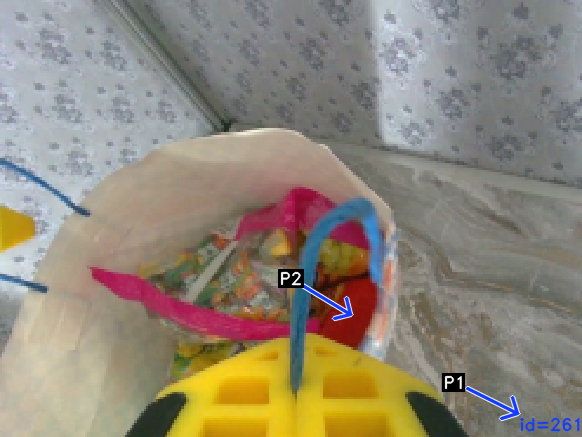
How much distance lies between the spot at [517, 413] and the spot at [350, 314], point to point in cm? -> 19.6 cm
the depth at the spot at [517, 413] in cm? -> 33.2 cm
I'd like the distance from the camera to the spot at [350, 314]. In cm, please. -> 29.7 cm
